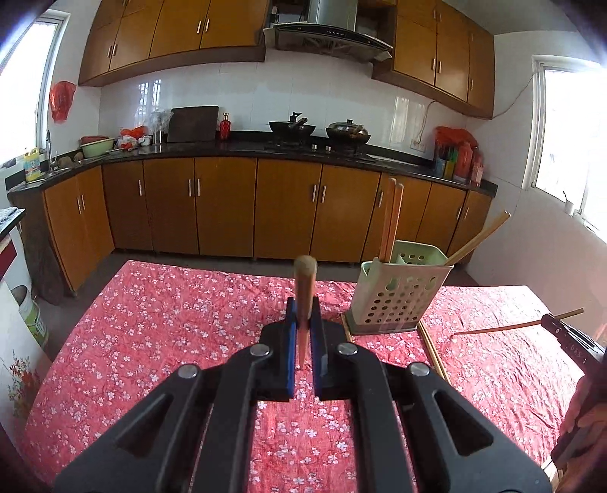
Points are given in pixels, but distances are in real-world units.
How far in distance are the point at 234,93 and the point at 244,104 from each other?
0.128 meters

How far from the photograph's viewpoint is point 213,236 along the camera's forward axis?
4.757 feet

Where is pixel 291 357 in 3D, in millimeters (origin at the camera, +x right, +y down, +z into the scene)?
(-4, 40, 78)

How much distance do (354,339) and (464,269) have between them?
6.928ft

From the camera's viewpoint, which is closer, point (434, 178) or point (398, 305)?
point (398, 305)

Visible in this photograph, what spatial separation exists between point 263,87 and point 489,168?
6.718 feet

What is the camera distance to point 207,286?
0.399 m

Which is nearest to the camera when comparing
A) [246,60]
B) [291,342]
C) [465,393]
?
[291,342]

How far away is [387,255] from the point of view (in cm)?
26.6

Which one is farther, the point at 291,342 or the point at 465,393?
the point at 465,393

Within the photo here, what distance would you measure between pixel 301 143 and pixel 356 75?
2.721ft

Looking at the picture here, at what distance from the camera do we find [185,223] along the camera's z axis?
4.513ft

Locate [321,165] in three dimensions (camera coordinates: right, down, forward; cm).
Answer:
(10.8, -48.0, 129.9)

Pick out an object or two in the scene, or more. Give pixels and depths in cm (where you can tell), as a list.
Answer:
- chopstick (304, 292)
- perforated holder (398, 300): 31.9 cm
- red floral tablecloth (171, 334): 29.2 cm

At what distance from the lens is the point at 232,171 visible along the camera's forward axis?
125.9cm

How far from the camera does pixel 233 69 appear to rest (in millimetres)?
1376

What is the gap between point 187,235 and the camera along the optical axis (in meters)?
1.423

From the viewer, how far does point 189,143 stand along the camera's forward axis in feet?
4.703
